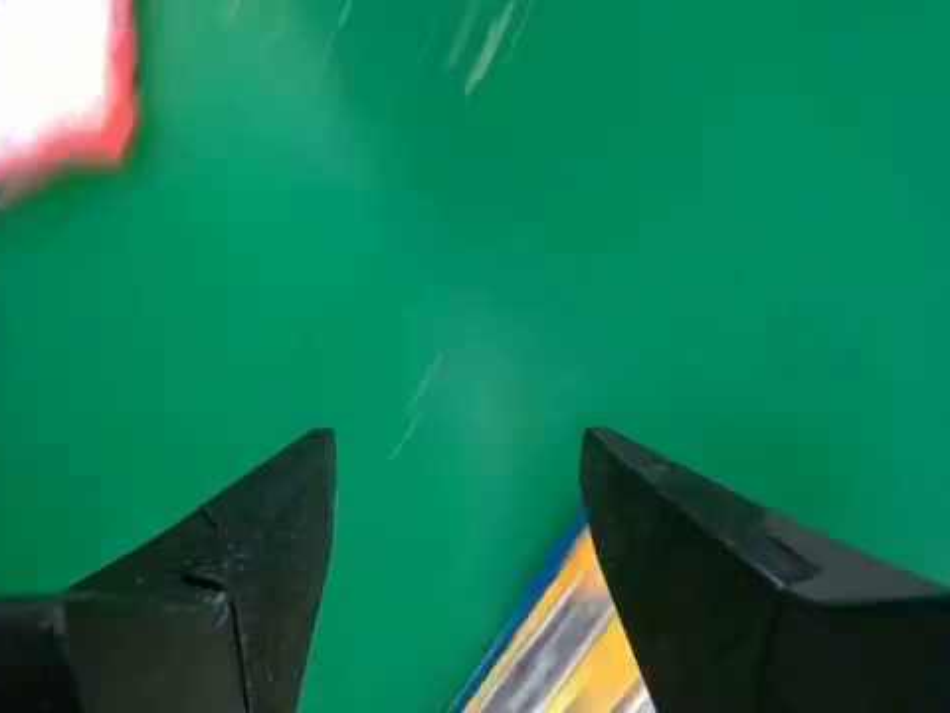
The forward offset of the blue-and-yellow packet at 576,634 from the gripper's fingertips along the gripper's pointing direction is 5 cm.
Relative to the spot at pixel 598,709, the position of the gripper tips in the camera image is higher.
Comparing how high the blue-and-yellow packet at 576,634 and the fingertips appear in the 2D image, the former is lower.
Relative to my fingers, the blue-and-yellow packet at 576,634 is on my right.
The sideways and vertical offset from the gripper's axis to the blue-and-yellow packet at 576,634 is 4 cm to the right and 9 cm down.
